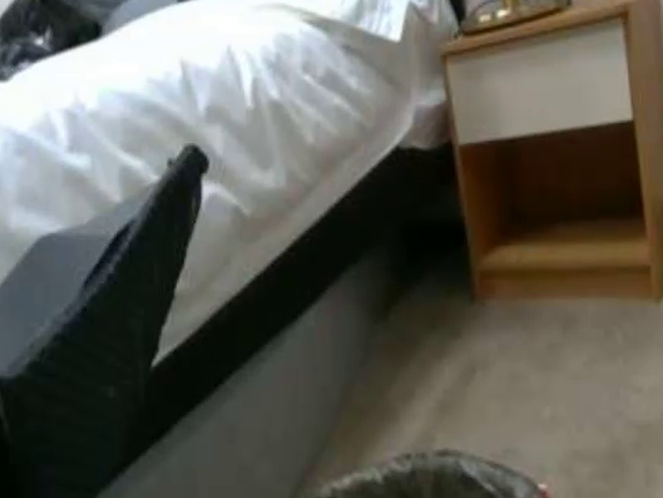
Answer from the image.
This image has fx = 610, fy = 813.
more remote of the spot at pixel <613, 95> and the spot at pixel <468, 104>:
The spot at pixel <468, 104>.
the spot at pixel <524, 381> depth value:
103.7 centimetres.
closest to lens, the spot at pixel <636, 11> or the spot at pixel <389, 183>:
The spot at pixel <636, 11>.
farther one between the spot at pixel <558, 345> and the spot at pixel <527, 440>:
The spot at pixel <558, 345>.
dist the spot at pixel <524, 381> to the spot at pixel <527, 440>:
13.6 centimetres.
